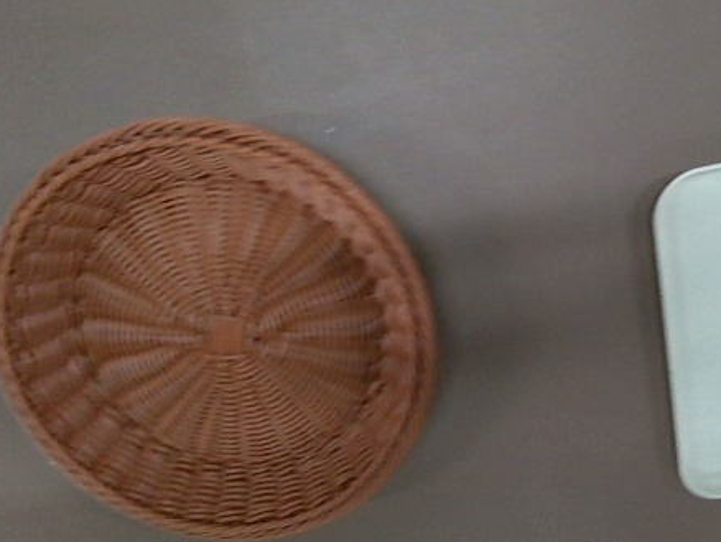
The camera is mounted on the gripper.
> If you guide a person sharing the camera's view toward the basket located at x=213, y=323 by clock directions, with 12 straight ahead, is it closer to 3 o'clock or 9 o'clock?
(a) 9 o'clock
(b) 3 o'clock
(a)
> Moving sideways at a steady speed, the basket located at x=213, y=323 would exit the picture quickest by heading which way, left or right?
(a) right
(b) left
(b)
